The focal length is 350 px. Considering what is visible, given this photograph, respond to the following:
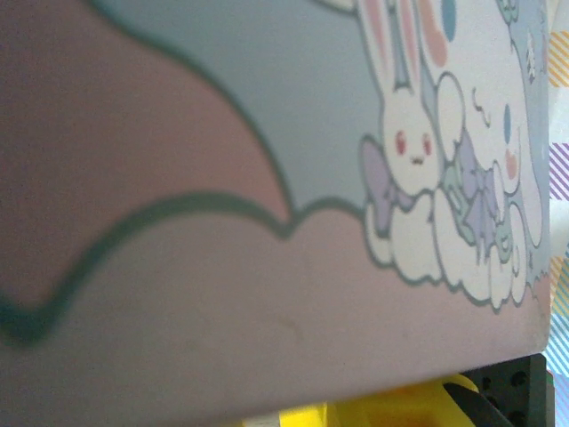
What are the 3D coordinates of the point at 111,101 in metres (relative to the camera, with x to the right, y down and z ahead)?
(-0.015, -0.010, 0.031)

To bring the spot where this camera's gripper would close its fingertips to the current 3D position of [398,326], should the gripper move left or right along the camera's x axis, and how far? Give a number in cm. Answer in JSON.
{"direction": "right", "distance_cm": 1.8}

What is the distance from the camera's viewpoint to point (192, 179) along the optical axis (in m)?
0.036

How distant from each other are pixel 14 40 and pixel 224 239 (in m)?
0.025

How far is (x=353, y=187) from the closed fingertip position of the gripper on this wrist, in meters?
0.059

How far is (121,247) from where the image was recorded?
0.103 feet

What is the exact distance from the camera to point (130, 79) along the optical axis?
32mm

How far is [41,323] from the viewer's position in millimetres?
28

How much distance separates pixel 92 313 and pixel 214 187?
16 millimetres

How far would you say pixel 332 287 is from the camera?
46 millimetres

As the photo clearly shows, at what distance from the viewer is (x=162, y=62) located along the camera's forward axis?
34 millimetres

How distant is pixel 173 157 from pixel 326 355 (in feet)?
0.101

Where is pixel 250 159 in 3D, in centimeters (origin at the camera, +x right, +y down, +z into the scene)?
(-0.3, -0.6, 4.0)

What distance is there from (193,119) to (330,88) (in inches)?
0.83

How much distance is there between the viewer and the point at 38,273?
0.092 ft

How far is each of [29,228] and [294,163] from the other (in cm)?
2.8

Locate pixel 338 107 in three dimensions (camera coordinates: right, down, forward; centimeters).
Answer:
(0.8, -1.5, 4.9)

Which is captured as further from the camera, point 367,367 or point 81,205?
point 367,367

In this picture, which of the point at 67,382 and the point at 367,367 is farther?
the point at 367,367

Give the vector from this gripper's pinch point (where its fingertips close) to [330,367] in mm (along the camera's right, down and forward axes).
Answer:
(6, -15, -47)

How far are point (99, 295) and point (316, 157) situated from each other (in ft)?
0.098

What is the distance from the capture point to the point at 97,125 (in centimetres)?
3.1

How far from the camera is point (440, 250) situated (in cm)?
6.4
